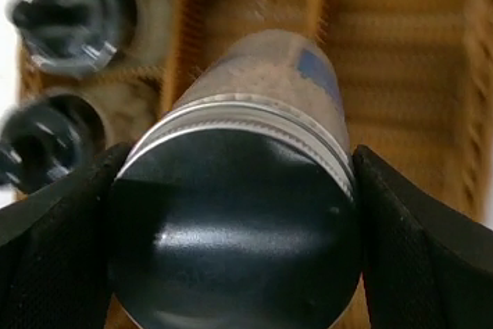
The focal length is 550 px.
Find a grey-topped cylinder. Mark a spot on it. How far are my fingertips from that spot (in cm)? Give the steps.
Where the fingertips would meet: pixel (240, 155), depth ≈ 14.9 cm
Grey-topped cylinder: pixel (232, 221), depth ≈ 11.1 cm
Forward = object depth - fingertip depth = 11.1 - 14.9 = -3.8 cm
Right of the fingertips ≈ 0.0 cm
Down from the fingertips ≈ 0.9 cm
Distance = √(forward² + right² + down²) = √((-3.8)² + 0.0² + 0.9²) = 3.9 cm
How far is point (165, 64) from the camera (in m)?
0.347
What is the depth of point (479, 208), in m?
0.296
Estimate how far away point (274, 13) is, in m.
0.366
